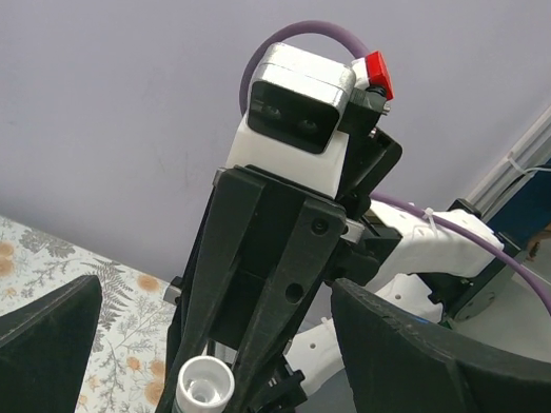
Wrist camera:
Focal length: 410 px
How distant is the glue stick from the gripper fingertips in mm? No need to be exact. Answer in JSON. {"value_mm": 37}
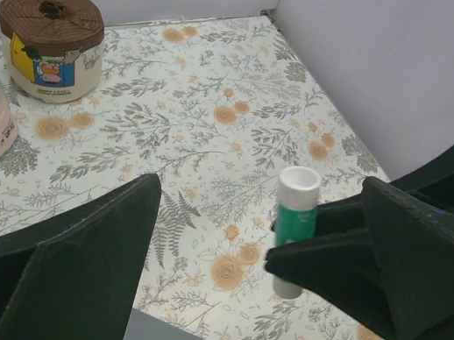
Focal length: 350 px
How distant is the small white cap at x=284, y=288 from the gripper fingertips in mm? No need to be exact. Answer in JSON. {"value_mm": 66}
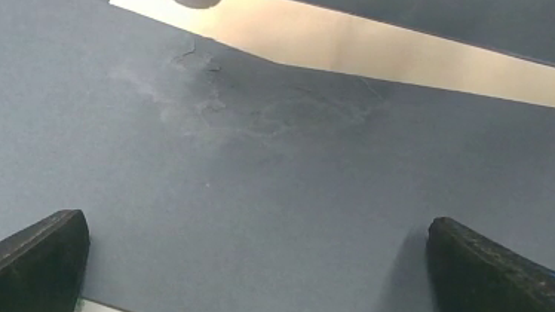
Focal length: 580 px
How distant is the envelope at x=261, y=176 from the gripper fingertips in mm? No need to be exact. Answer in JSON. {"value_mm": 18}
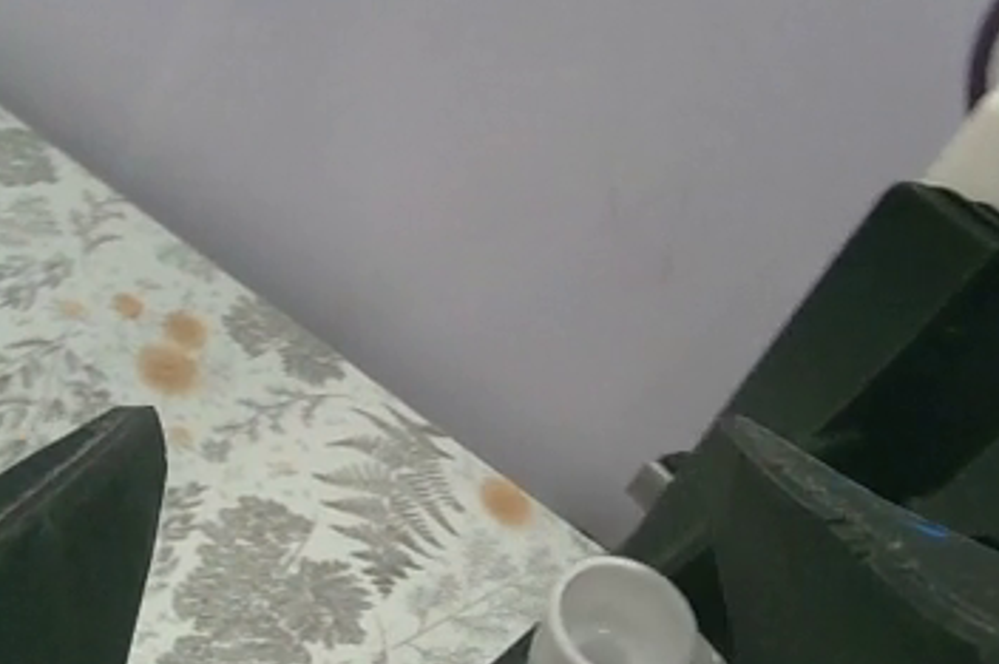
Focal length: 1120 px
How distant is the glue stick from the gripper fingertips in mm? No need to be exact. Answer in JSON. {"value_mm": 36}
